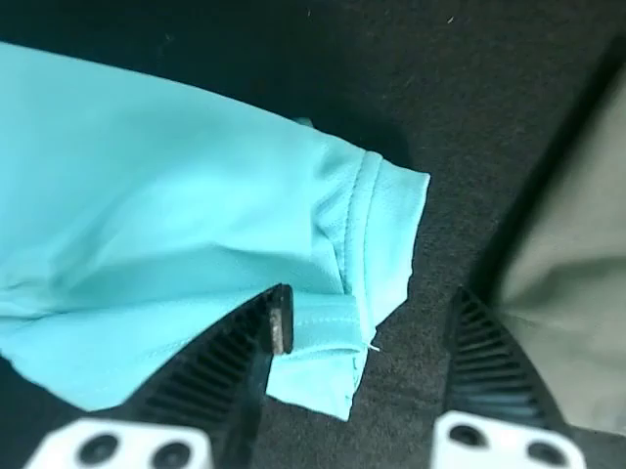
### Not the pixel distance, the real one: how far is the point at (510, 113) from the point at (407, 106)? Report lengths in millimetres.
45

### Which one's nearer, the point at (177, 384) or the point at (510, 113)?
point at (177, 384)

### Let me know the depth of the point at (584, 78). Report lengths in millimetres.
187

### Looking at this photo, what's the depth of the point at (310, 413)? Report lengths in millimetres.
211

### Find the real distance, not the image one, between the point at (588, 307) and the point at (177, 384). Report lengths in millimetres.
184

